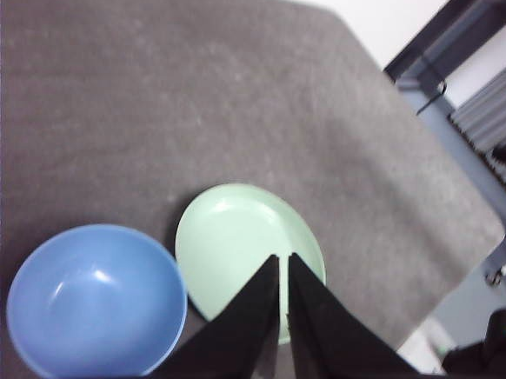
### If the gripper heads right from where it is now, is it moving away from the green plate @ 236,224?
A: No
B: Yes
B

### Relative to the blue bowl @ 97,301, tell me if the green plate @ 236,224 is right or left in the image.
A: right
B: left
A

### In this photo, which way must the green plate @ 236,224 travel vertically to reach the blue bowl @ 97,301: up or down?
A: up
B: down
B

